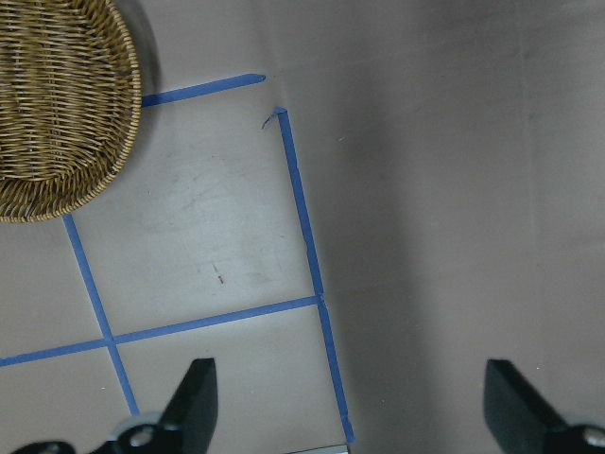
Give me the range from the camera to the spot at 123,406.

The spot at 123,406 appears at a camera distance of 51 cm.

How far back from the lens is the spot at 50,319?

In camera coordinates, the spot at 50,319 has a depth of 48 cm.

Could you estimate how far the spot at 382,290 is from the camera?

From where the picture was taken, the spot at 382,290 is about 48 cm away.

What depth would a depth sensor at the camera report for the spot at 151,235?

From the look of it, the spot at 151,235 is 46 cm from the camera.

